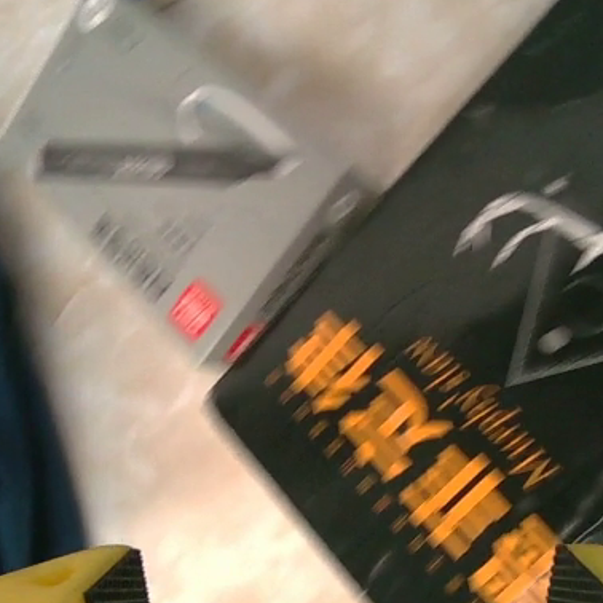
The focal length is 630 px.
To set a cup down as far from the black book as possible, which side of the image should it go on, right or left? left
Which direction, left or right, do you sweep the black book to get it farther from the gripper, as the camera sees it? right
